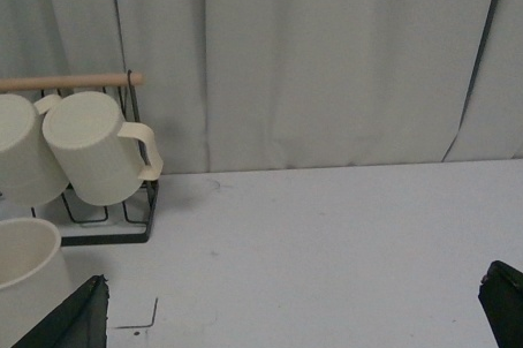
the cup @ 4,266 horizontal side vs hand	Left.
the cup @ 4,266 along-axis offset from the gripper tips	25 centimetres.
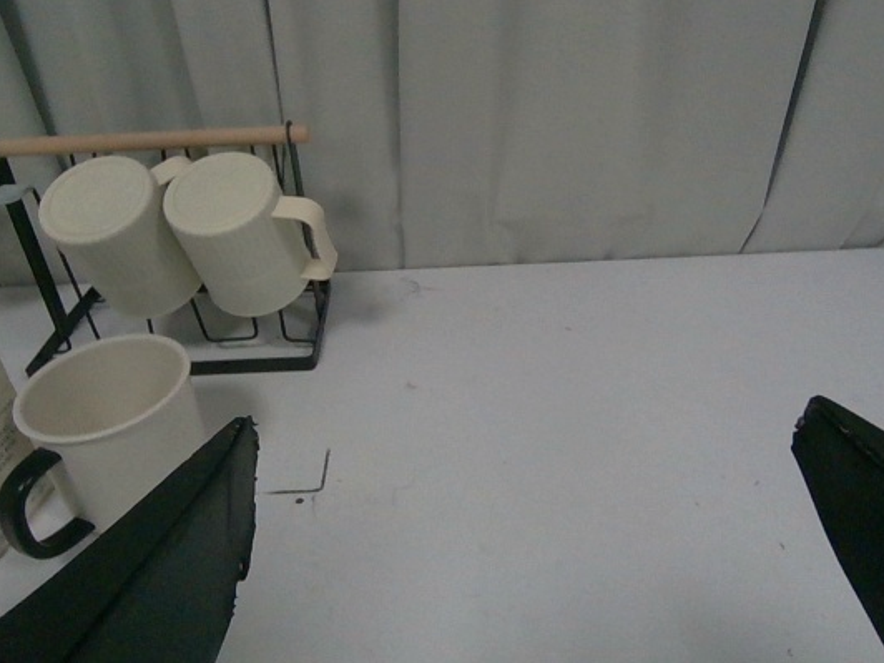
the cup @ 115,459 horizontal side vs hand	Left.
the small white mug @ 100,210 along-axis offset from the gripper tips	31 centimetres.
